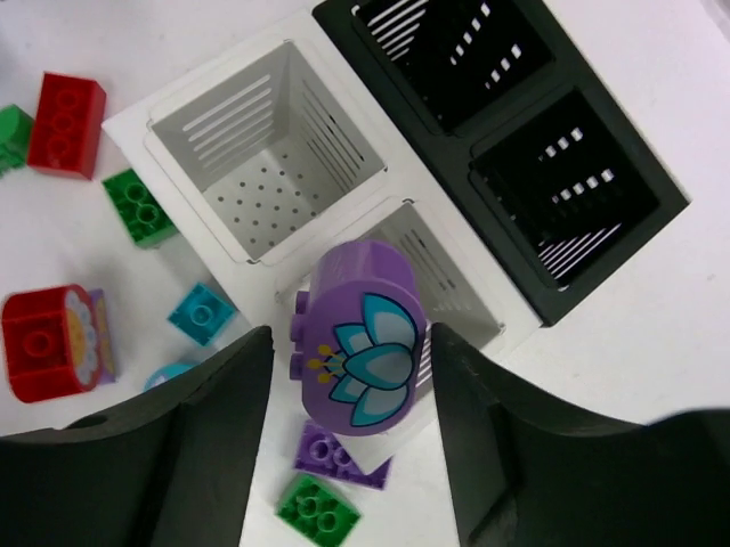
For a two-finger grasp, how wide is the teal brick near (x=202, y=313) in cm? 3.2
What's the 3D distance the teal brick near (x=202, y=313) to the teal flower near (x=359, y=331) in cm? 18.5
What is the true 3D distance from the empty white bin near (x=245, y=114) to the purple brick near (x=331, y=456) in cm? 21.7
